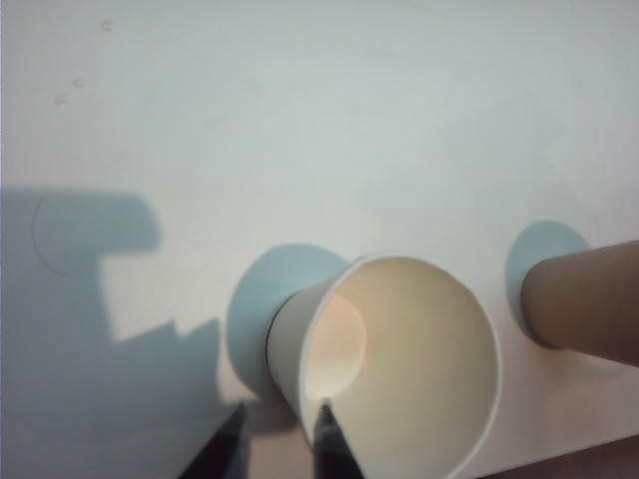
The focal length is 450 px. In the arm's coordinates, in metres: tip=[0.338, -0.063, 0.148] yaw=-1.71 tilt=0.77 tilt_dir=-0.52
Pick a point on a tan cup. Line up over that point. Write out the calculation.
Tan cup: pixel (580, 298)
Spot straight below the gripper: (217, 371)
Offset right in the image ≈ 0.167 m
Offset up in the image ≈ 0.038 m
Image right, in the arm's axes = (cos(yaw), sin(yaw)) = (cos(-1.71), sin(-1.71)) = (-0.139, -0.990)
Image up, in the arm's axes = (-sin(yaw), cos(yaw)) = (0.990, -0.139)
Move = offset right * image right + offset up * image up = 0.167 * (-0.139, -0.990) + 0.038 * (0.990, -0.139) = (0.014, -0.171) m
Goal = tip + move = (0.338, -0.063) + (0.014, -0.171) = (0.352, -0.234) m
Distance to move = sqrt(0.014^2 + (-0.171)^2) = 0.172 m
Lined up before the move (within 0.02 m)? 0.172 >= 0.02, so no
